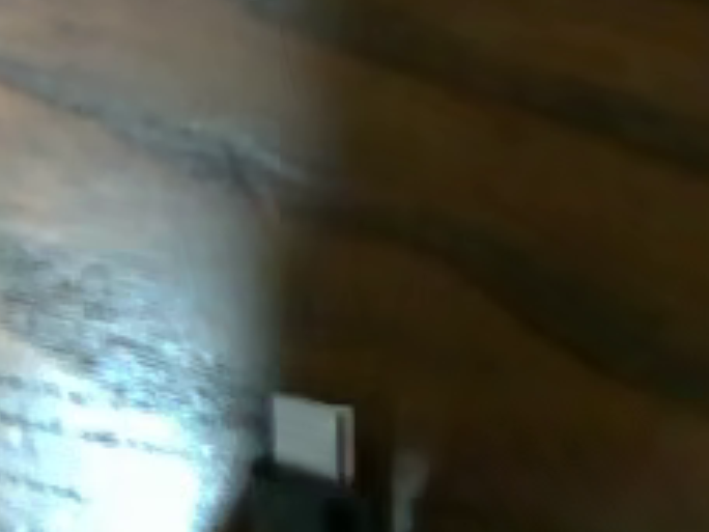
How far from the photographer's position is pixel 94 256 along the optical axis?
0.086 metres

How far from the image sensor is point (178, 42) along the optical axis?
0.261ft

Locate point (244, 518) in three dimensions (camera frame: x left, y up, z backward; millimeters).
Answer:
(10, -23, -91)

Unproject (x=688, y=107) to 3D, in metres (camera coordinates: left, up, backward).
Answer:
(-0.024, 0.012, -0.078)

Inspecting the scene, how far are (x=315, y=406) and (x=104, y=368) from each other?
1.9 cm

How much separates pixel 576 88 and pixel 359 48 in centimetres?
1.7

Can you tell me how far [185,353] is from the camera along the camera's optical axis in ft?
0.286

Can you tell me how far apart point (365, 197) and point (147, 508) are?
36 millimetres

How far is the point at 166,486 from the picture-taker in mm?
91

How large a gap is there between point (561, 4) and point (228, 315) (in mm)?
36

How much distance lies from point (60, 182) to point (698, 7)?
0.051 meters

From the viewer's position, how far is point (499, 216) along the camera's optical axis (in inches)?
3.21

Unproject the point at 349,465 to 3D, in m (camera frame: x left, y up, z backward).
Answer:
(0.001, -0.017, -0.087)

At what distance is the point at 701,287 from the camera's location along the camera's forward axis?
81 millimetres

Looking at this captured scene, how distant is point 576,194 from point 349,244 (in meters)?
0.018

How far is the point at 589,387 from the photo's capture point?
0.277 feet

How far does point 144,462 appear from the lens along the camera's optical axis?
91 mm

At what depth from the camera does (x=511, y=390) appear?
0.085m
